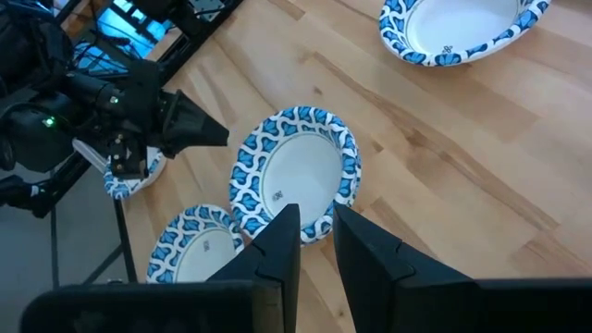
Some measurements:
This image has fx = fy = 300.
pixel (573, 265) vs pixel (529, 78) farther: pixel (529, 78)
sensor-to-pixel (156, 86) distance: 12.1 inches
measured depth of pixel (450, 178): 13.0 inches
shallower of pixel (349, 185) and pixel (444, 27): pixel (349, 185)
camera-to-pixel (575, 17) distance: 12.8 inches
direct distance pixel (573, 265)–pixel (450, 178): 4.9 inches
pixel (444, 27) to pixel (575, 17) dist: 5.1 inches
